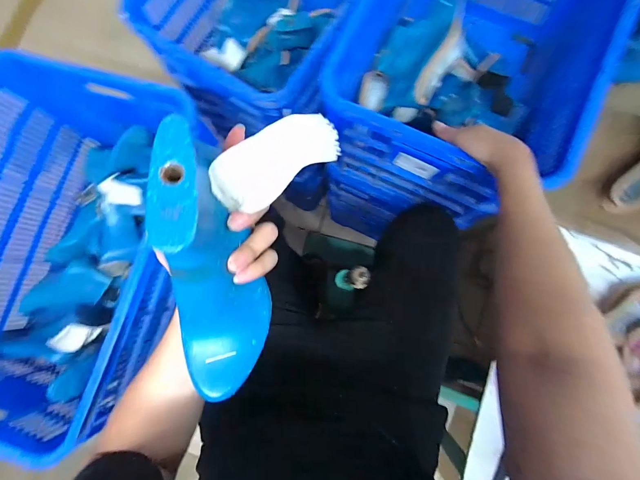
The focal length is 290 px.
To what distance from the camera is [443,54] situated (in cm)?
61.3

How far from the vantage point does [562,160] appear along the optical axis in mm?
450

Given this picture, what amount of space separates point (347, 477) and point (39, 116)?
0.91 metres

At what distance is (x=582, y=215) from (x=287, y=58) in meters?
0.78

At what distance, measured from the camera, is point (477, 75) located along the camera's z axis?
2.317 ft

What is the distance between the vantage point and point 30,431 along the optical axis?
0.46 m

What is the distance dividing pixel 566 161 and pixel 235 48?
2.516ft

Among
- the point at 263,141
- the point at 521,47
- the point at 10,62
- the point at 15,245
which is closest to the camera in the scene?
the point at 263,141

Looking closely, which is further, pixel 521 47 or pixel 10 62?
pixel 521 47

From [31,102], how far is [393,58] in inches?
31.44

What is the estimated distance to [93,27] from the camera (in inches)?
73.66

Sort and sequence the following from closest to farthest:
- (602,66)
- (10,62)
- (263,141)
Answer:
(263,141) → (602,66) → (10,62)

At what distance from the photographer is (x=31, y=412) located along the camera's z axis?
19.59 inches

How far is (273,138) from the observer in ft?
0.66

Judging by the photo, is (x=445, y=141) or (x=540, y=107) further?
(x=540, y=107)

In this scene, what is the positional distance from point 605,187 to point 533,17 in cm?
48.0

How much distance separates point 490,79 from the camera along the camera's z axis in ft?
2.24

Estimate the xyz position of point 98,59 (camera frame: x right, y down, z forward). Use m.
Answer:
(-1.490, -1.213, 1.943)

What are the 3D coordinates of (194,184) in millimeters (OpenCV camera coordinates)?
(-83, -37, 191)

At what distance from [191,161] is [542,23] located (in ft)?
3.12

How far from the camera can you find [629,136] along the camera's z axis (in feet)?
1.90

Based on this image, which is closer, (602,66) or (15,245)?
(602,66)

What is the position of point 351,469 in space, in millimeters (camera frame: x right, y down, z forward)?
(49, 355, 447)
